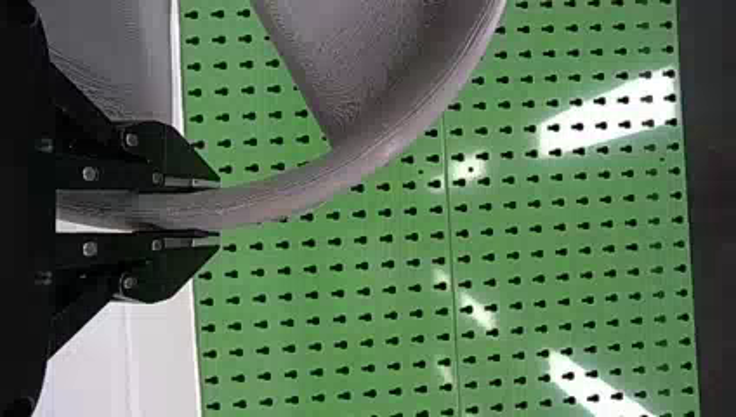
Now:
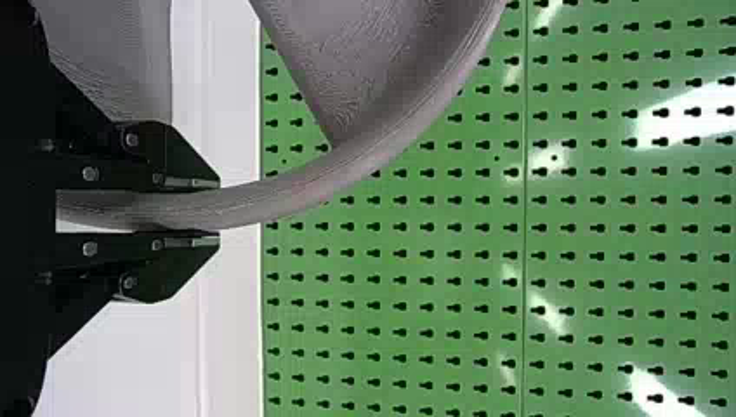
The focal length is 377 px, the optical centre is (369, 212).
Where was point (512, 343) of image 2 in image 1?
[446, 343]
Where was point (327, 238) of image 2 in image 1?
[262, 258]
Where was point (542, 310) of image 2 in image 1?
[470, 309]
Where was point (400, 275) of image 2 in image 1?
[337, 289]
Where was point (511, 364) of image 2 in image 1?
[446, 362]
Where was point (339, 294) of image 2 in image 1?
[277, 313]
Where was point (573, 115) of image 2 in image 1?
[484, 131]
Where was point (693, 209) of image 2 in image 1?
[585, 209]
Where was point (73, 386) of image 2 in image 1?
out of view
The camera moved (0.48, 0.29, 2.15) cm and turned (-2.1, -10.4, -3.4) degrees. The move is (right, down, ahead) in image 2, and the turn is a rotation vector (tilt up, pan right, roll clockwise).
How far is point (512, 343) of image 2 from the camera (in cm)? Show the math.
In image 1: (446, 343)
Lens distortion: small
With the camera's turn undone = (446, 343) rotated by (2.1, 10.4, 3.4) degrees = (511, 341)
Parallax in y = 341 - 343 = -2 px, too small to triangulate
Depth by eye: about 68.0 cm
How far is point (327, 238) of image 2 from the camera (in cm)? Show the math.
In image 1: (262, 258)
Lens distortion: small
With the camera's turn undone = (262, 258) rotated by (2.1, 10.4, 3.4) degrees = (331, 238)
Parallax in x = 331 - 327 = 4 px, too small to triangulate
Depth by eye: about 72.2 cm
